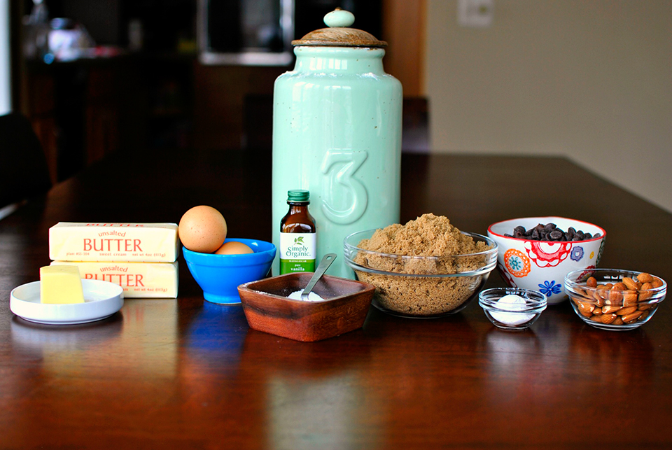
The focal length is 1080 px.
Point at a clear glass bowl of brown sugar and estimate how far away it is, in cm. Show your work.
Location: (421, 277)
Opposite edges: (355, 273), (486, 280)
Apparent size = sqrt((486 - 355)**2 + (280 - 273)**2) = 131 px
Physical size ~ 12.5 cm
Depth = focal length * physical size / apparent size = 1080 * 12.5 / 131 = 103.1 cm
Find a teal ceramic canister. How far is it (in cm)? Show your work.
Location: (337, 136)
Opposite edges: (337, 10), (337, 274)
Apparent size = 274 - 10 = 264 px
Physical size ~ 27.2 cm
Depth = focal length * physical size / apparent size = 1080 * 27.2 / 264 = 111.3 cm
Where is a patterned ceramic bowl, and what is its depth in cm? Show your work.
Location: (544, 255)
Opposite edges: (498, 256), (601, 253)
Apparent size = sqrt((601 - 498)**2 + (256 - 253)**2) = 103 px
Physical size ~ 10.3 cm
Depth = focal length * physical size / apparent size = 1080 * 10.3 / 103 = 108.0 cm
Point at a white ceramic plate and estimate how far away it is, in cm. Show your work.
Location: (68, 312)
Opposite edges: (10, 306), (122, 301)
Apparent size = sqrt((122 - 10)**2 + (306 - 301)**2) = 112 px
Physical size ~ 10.4 cm
Depth = focal length * physical size / apparent size = 1080 * 10.4 / 112 = 100.3 cm
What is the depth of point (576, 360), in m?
0.945
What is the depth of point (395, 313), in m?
1.042
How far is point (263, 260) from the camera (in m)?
1.058
